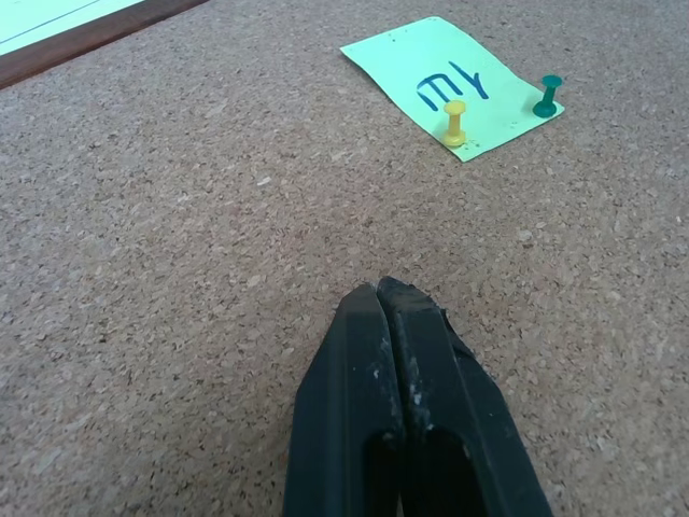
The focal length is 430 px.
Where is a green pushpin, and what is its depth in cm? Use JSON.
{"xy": [550, 96], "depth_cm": 15.0}
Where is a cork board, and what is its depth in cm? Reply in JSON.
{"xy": [184, 249], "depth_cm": 11.5}
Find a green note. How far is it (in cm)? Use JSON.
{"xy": [432, 60], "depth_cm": 17.2}
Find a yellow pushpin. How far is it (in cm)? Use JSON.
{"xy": [454, 122], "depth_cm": 13.8}
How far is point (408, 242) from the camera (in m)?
0.118
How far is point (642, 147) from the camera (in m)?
0.143
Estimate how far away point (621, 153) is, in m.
0.141
